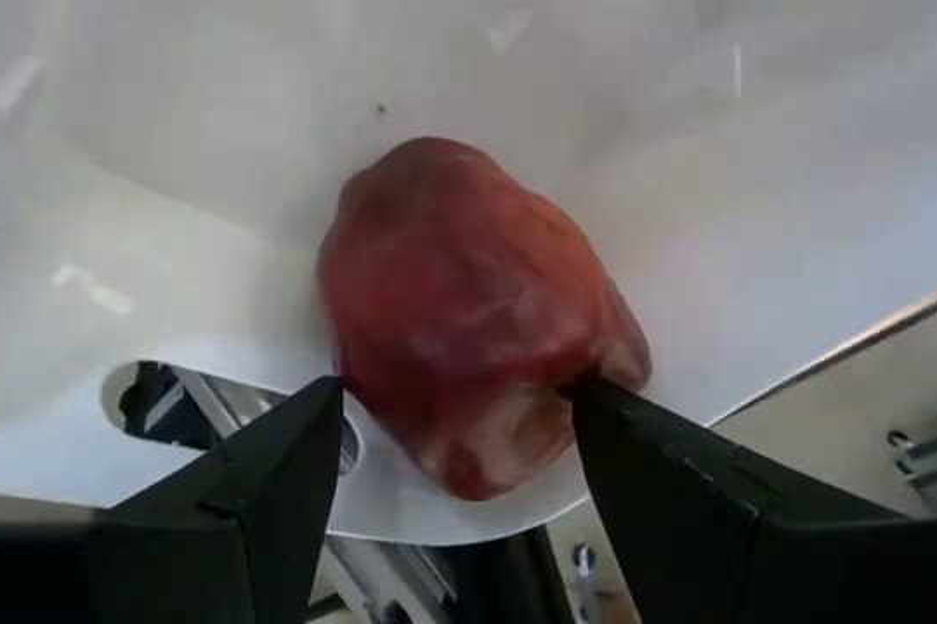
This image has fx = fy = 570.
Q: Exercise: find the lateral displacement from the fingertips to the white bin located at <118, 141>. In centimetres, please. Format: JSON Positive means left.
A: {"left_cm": 8.3}
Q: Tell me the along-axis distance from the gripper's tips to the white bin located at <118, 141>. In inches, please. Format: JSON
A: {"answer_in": 1.7}
